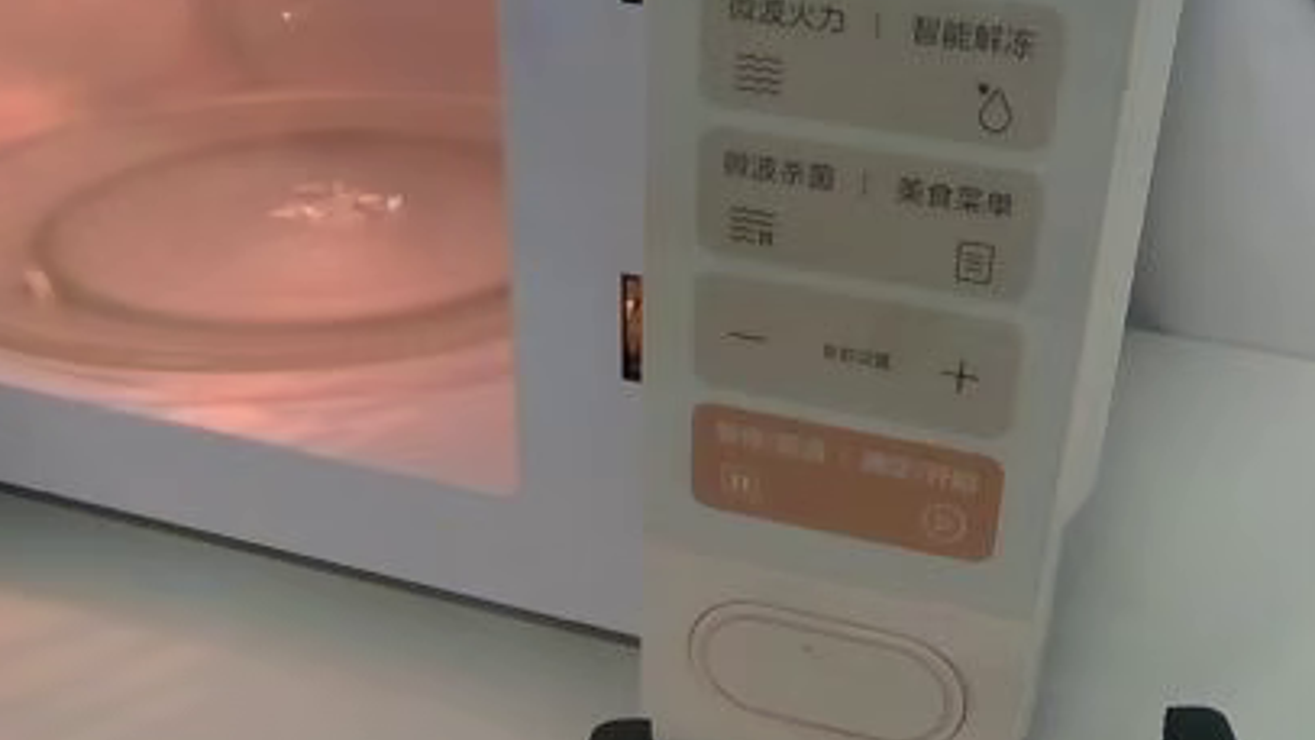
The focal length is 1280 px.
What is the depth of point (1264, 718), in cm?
31.3
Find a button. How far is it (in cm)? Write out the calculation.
Location: (802, 670)
Endpoints: (693, 644), (964, 706)
Size in pixels = sqrt((964 - 693)**2 + (706 - 644)**2) = 278 px
Actual size ~ 5.5 cm
Depth = focal length * actual size / size in pixels = 1280 * 5.5 / 278 = 25.3 cm
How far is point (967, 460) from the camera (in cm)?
22.3
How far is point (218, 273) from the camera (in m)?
0.373
